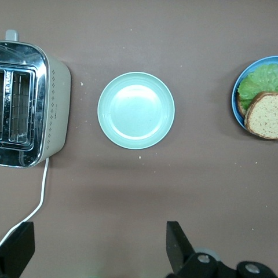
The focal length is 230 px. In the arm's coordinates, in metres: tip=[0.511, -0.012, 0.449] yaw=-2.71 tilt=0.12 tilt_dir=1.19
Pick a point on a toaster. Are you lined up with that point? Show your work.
Toaster: pixel (15, 104)
Where the gripper would land: (126, 135)
Offset right in the image ≈ -0.219 m
Offset up in the image ≈ 0.090 m
Image right, in the arm's axes = (cos(yaw), sin(yaw)) = (cos(-2.71), sin(-2.71)) = (-0.908, -0.418)
Image up, in the arm's axes = (-sin(yaw), cos(yaw)) = (0.418, -0.908)
Move = offset right × image right + offset up × image up = -0.219 × (-0.908, -0.418) + 0.090 × (0.418, -0.908) = (0.236, 0.010) m
Goal = tip + move = (0.511, -0.012) + (0.236, 0.010) = (0.747, -0.002) m
Distance to move = √(0.236² + 0.010²) = 0.236 m
Lined up (within 0.02 m)? 0.236 ≥ 0.02, so no
